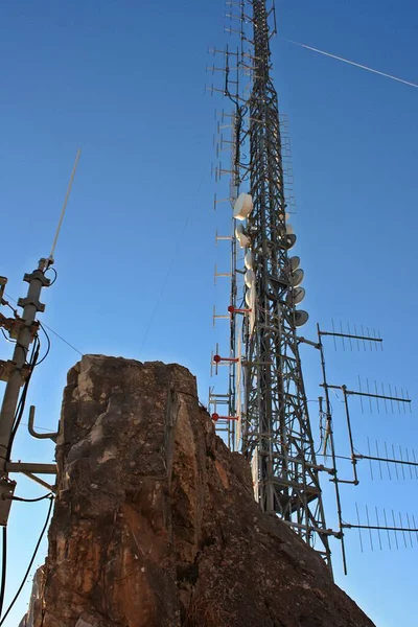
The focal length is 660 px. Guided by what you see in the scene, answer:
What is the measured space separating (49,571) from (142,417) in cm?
166

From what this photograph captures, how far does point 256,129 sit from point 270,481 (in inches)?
497

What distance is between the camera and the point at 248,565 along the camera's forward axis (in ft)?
21.5

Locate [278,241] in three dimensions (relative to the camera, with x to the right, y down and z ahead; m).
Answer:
(2.21, -2.27, 20.83)

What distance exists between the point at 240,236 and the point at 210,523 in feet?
47.6

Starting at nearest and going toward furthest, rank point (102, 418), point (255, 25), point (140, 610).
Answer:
point (140, 610) → point (102, 418) → point (255, 25)

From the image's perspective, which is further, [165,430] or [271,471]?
[271,471]

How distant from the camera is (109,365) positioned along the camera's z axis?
7008mm

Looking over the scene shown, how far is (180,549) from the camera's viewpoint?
20.4 feet

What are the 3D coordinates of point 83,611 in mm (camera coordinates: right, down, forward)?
(-1039, 2461, 5410)

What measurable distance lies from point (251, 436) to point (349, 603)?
32.8 ft

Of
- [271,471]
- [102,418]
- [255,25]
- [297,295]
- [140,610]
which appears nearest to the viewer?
[140,610]

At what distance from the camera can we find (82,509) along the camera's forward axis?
19.0 feet

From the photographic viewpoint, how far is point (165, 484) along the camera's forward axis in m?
6.16

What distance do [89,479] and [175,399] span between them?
4.51 ft

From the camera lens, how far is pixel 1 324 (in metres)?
7.04

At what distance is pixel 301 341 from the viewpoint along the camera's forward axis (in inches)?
758

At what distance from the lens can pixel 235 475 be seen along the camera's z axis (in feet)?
25.5

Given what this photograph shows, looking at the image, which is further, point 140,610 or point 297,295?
point 297,295

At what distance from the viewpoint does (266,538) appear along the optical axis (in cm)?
702

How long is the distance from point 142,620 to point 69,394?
2.44m

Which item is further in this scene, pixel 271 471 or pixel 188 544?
pixel 271 471

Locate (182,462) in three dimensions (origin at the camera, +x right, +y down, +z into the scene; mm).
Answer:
(-268, 1499, 6602)
